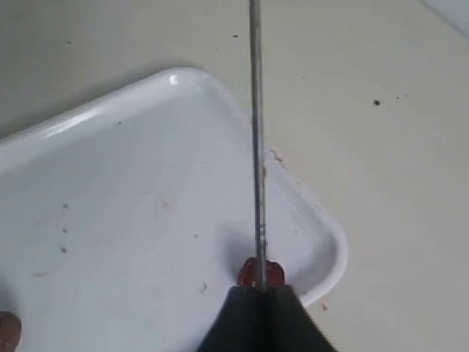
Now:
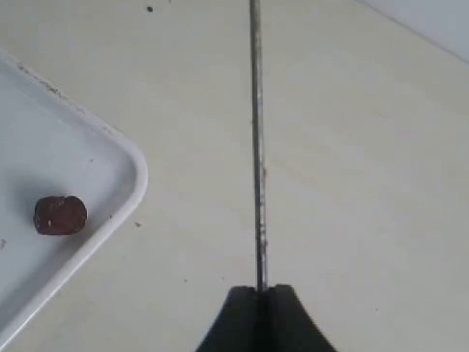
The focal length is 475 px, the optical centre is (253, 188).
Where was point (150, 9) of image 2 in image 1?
[377, 102]
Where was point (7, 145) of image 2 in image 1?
[228, 199]
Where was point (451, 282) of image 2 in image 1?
out of view
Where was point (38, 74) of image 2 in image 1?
[267, 143]
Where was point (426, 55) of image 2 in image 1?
out of view
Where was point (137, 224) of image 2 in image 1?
[324, 307]
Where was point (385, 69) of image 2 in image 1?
out of view
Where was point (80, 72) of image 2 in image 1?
[303, 148]
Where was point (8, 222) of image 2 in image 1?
[213, 269]
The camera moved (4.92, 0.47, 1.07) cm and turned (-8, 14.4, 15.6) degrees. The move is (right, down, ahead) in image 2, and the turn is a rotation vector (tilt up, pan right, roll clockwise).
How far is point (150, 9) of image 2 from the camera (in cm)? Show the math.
Match in image 1: (377, 102)
Lens distortion: small
Without the rotation = (377, 102) rotated by (8, -14.4, -15.6) degrees = (222, 20)
Disparity in x = 222 - 150 = 72 px
Pixels from centre = 222 - 253 = -31 px
Depth = (focal length · move right - pixels from centre · move ahead) / disparity = (475 · 4.92 - (-31) · 1.07) / 72 = (2337 - (-33.17)) / 72 = 2370.17 / 72 = 32.9 cm
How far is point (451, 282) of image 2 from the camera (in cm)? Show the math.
Match in image 1: out of view, so can't triangulate
Depth ≈ 28.2 cm
